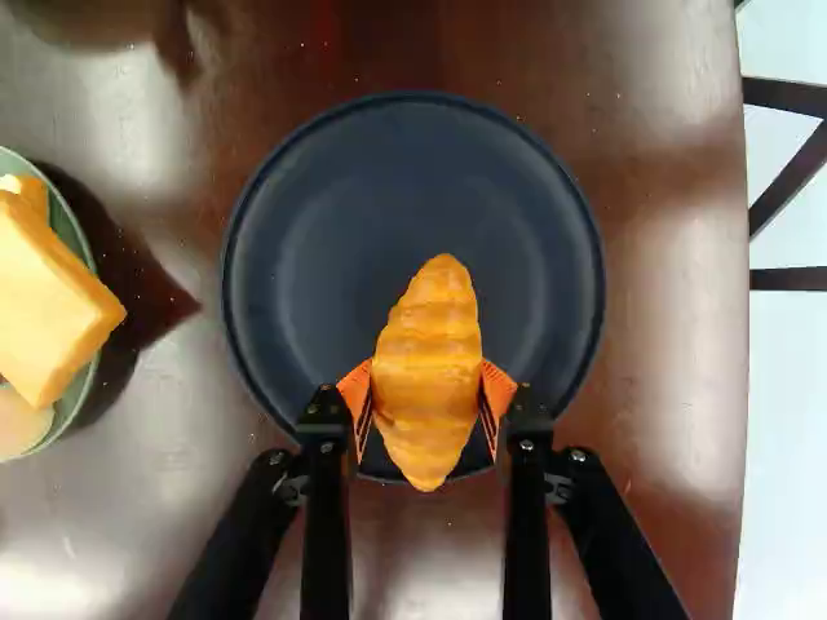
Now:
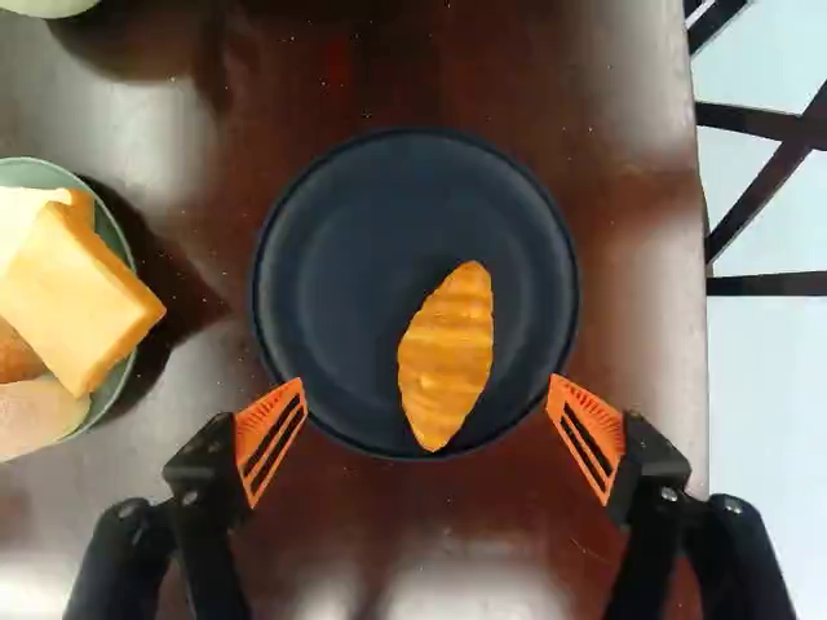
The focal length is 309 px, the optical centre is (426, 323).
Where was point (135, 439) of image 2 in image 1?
[105, 452]
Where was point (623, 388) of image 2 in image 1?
[649, 402]
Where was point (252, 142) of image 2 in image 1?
[221, 116]
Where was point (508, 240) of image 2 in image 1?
[519, 229]
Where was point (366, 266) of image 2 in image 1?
[353, 260]
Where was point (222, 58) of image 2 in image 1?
[187, 20]
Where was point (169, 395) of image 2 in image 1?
[139, 405]
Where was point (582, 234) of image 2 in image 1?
[606, 221]
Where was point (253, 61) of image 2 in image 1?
[222, 21]
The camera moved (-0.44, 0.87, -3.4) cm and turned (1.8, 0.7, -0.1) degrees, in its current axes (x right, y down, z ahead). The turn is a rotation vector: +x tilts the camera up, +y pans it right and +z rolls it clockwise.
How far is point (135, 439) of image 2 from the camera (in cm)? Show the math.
In image 1: (105, 452)
Lens distortion: too large to triangulate
Depth by eye ≈ 27.8 cm
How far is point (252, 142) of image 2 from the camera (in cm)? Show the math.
In image 1: (221, 116)
Lens distortion: small
Without the rotation = (221, 116) rotated by (-1.8, -0.7, 0.1) degrees = (220, 128)
Parallax in x = 220 − 252 = -32 px
Pixels from centre = 220 − 426 = -206 px
Depth = (focal length × move right − pixels from centre × move ahead) ÷ parallax = (309 × (-0.44) − (-206) × (-3.4)) ÷ (-32) = (-135.96 − 700.4) ÷ (-32) = -836.36 ÷ (-32) = 26.1 cm
